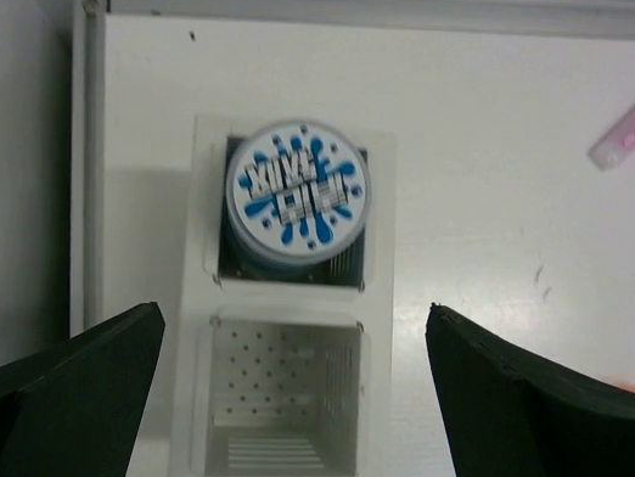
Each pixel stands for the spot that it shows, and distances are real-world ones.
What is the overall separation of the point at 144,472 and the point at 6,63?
0.346 metres

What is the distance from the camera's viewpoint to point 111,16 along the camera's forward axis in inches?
14.86

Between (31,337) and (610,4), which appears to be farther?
(610,4)

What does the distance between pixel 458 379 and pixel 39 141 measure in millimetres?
457

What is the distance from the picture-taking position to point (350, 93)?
0.398 metres

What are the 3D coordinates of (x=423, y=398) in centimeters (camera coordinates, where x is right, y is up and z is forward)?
(8.3, -12.5, 36.9)

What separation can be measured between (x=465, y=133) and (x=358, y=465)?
0.950 ft

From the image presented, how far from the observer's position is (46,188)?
0.454 metres

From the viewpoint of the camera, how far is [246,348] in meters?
0.330

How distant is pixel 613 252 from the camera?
414mm

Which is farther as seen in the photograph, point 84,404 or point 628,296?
point 628,296

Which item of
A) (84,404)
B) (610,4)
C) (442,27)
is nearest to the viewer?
(84,404)

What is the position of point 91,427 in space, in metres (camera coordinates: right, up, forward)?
(-0.049, -0.041, 0.101)

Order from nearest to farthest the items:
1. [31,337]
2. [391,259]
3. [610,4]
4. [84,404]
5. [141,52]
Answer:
[84,404] < [391,259] < [141,52] < [31,337] < [610,4]

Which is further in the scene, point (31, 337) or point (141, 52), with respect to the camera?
point (31, 337)

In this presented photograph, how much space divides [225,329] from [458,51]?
1.002ft

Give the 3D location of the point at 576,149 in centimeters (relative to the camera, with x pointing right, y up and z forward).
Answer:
(22.8, 7.9, 42.3)

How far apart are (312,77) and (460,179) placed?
149 millimetres

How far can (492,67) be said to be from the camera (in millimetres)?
423

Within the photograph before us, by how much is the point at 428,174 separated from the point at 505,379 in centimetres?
32.4

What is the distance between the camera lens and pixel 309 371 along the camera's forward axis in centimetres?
33.4

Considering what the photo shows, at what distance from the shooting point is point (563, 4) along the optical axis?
0.461 meters

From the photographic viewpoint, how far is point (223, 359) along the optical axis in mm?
325
